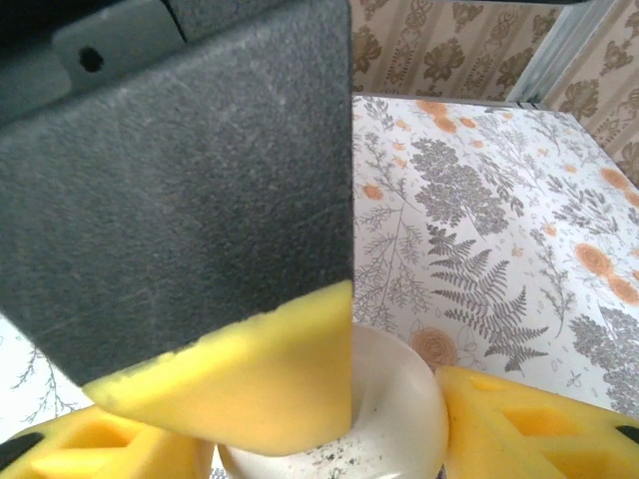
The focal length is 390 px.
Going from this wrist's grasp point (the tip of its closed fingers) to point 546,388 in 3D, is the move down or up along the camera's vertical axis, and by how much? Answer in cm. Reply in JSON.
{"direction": "down", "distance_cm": 8.6}

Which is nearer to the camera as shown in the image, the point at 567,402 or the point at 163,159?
the point at 163,159

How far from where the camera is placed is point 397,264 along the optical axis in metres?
0.362

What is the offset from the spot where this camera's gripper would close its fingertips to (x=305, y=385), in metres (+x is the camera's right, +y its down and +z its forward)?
(-0.004, -0.015, -0.037)

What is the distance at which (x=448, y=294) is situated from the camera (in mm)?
353

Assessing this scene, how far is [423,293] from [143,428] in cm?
30.6

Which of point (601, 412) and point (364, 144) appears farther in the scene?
point (364, 144)

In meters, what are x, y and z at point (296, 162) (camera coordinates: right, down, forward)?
(-0.003, -0.009, 0.046)

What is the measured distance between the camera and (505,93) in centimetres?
68.3

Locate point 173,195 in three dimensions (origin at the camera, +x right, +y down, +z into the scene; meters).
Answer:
(-0.017, -0.005, 0.045)

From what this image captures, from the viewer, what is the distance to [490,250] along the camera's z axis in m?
0.397

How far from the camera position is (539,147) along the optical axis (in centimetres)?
53.8

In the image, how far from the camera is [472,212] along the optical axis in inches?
16.84

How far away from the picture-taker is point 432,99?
1.857 feet

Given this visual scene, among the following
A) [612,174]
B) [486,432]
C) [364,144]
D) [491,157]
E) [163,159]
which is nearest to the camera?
[163,159]

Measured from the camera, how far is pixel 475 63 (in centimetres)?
62.1

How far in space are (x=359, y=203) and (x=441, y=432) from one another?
333 mm

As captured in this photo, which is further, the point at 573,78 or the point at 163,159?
the point at 573,78

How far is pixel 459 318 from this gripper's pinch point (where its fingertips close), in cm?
27.6

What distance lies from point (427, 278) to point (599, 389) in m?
0.167

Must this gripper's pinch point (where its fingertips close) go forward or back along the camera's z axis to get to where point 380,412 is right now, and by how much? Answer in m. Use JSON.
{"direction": "back", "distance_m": 0.022}

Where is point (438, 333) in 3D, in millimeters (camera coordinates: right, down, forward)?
(98, 79, 326)

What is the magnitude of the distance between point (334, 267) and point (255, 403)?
0.024m

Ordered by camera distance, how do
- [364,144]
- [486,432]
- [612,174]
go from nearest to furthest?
[486,432] → [364,144] → [612,174]

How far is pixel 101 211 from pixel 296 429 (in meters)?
0.045

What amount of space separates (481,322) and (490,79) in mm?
485

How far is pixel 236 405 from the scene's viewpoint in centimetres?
5.5
